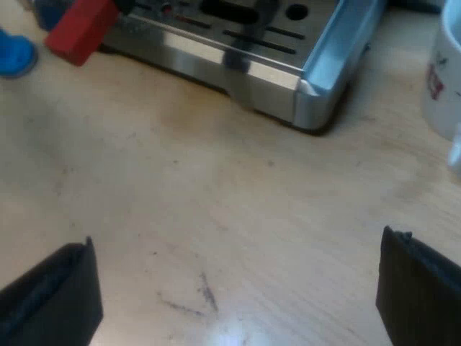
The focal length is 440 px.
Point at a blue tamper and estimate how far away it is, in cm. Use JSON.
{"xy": [14, 54], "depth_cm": 45.0}
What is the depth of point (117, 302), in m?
0.347
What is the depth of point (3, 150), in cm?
43.0
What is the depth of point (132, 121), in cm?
41.8
